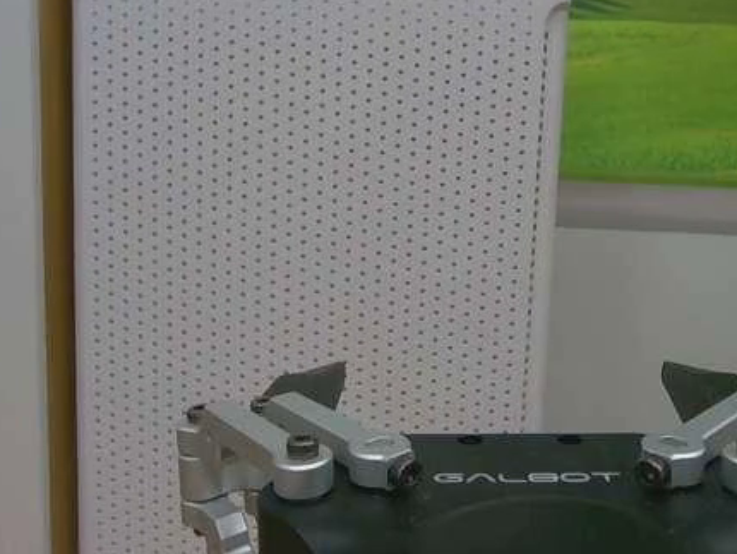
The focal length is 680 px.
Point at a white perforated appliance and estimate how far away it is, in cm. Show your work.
Location: (317, 107)
Edge pixels: (76, 268), (549, 268)
Apparent size = 549 - 76 = 473 px
True size ~ 53.7 cm
Distance from the camera = focal length * true size / apparent size = 680 * 53.7 / 473 = 77.2 cm
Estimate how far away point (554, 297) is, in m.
1.25
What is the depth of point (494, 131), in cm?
73.5
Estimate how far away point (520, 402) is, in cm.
77.0
